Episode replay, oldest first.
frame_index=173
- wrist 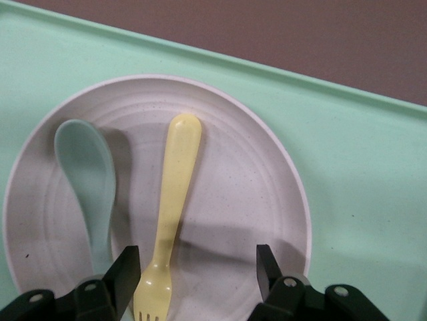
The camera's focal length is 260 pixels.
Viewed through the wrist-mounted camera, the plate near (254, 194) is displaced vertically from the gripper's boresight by 3.7cm up.
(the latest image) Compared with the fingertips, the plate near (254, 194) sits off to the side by 3.7cm right.
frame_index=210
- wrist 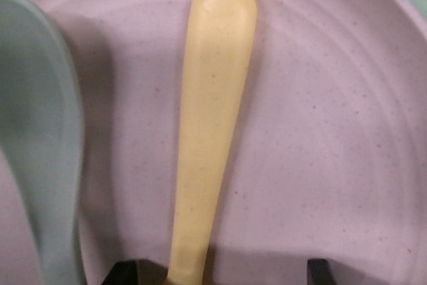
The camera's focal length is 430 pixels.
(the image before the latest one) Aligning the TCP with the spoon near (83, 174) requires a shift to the left.
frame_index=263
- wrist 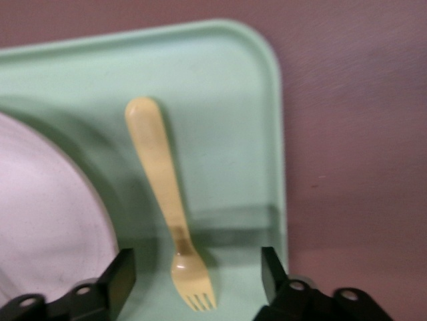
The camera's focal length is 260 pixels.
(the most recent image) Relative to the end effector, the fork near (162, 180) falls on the left.
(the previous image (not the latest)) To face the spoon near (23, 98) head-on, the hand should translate 6.2cm left and 7.0cm up.
